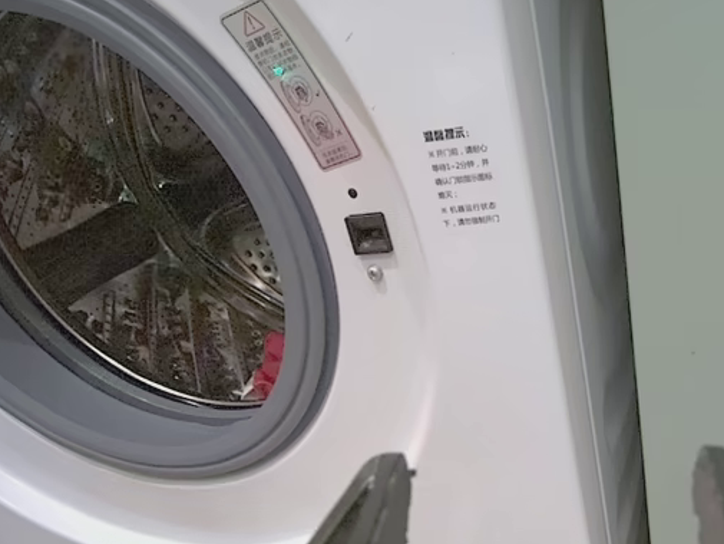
Query: Camera-to-spot at (65, 217) range?
Result: Approximately 0.757 metres.
Query: Which of the spot at (208, 220) or the spot at (360, 75) is the shorter distance from the camera?
Result: The spot at (360, 75).
Query: Calculate the distance from the spot at (227, 29) to the spot at (65, 217).
Result: Approximately 0.440 metres.
Query: What is the depth value of the spot at (503, 256)?
Result: Approximately 0.349 metres.
